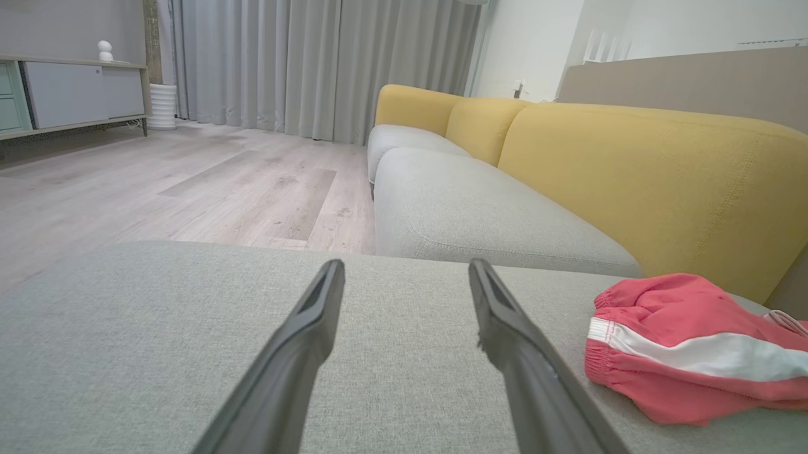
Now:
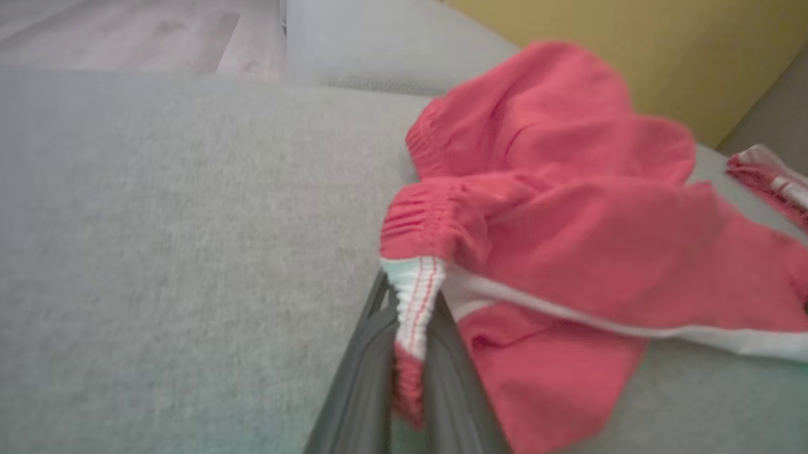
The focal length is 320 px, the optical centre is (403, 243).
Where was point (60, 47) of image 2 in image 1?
[209, 194]
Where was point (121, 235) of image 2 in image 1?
[355, 372]
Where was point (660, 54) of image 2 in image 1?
[690, 221]
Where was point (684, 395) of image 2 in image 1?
out of view
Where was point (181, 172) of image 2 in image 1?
[372, 334]
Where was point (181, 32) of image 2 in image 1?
[294, 186]
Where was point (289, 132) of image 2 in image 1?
[419, 307]
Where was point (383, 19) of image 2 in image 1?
[456, 197]
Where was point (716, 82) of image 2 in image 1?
[748, 243]
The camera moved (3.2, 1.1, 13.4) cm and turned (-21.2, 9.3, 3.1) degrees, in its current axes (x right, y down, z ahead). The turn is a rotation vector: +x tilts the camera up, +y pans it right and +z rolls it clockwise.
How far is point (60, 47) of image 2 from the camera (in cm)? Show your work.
In image 1: (209, 194)
Lens distortion: too large to triangulate
Depth ~ 103.8 cm
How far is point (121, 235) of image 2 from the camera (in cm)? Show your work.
In image 1: (355, 372)
Lens distortion: too large to triangulate
Depth ~ 11.6 cm
